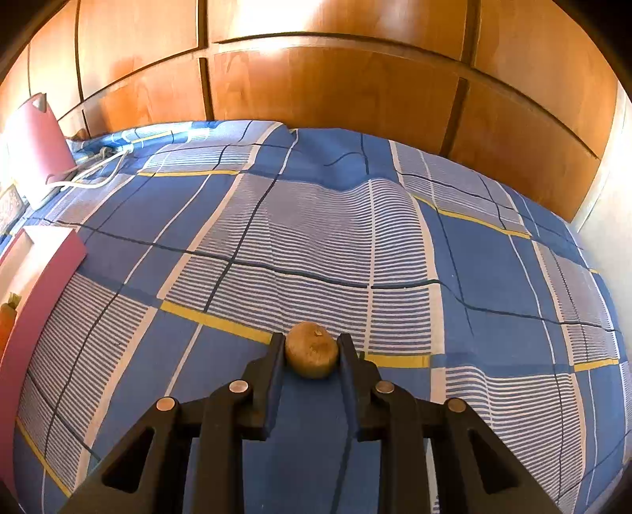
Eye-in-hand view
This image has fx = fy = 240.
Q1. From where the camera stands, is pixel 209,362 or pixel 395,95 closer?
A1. pixel 209,362

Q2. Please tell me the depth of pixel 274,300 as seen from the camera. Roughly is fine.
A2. 6 inches

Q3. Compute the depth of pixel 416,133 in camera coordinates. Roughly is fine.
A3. 12 inches

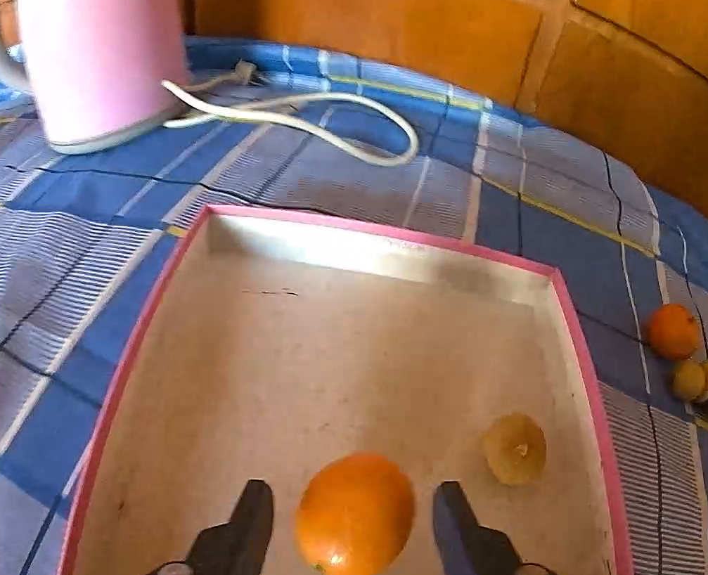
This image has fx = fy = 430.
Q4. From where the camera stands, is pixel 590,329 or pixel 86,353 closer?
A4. pixel 86,353

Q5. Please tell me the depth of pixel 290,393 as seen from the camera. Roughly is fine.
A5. 7 inches

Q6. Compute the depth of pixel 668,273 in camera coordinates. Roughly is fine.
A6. 12 inches

